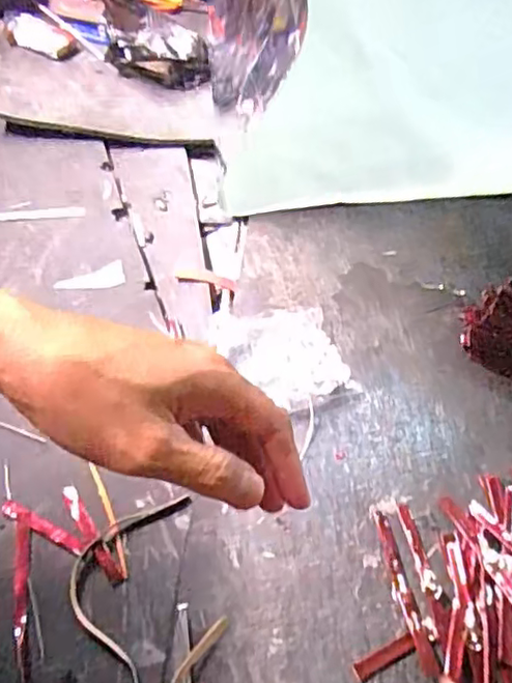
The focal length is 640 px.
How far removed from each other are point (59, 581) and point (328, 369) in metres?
0.323

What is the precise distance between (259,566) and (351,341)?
0.255 m

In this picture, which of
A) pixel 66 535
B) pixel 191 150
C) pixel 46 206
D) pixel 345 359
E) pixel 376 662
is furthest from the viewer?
pixel 191 150

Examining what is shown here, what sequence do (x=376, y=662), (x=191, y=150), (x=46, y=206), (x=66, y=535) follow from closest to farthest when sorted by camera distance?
(x=376, y=662), (x=66, y=535), (x=46, y=206), (x=191, y=150)

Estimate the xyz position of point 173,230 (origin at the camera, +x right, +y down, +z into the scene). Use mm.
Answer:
(-103, -143, 816)

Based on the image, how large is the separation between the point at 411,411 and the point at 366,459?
7.1 centimetres

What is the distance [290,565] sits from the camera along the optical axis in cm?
58.4

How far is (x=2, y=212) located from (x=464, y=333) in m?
0.571

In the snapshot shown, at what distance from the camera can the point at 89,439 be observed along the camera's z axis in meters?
0.268

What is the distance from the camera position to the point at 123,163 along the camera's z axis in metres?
0.870

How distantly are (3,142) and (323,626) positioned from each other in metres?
0.706

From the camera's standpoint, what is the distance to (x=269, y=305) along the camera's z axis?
73.3 centimetres

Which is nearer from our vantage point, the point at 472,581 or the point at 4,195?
the point at 472,581

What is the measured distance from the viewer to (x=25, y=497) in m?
0.620

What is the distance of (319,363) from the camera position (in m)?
0.686

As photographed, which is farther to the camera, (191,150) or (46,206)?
(191,150)

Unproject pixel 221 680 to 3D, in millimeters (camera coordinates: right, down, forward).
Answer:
(-26, 269, 535)

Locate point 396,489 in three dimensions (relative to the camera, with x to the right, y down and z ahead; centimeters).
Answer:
(13.6, 14.0, 61.7)

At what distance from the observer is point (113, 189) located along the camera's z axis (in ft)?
2.706

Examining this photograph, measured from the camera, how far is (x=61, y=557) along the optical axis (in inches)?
23.65

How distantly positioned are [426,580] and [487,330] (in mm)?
271

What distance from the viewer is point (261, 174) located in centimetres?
100.7

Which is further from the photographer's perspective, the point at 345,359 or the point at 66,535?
the point at 345,359
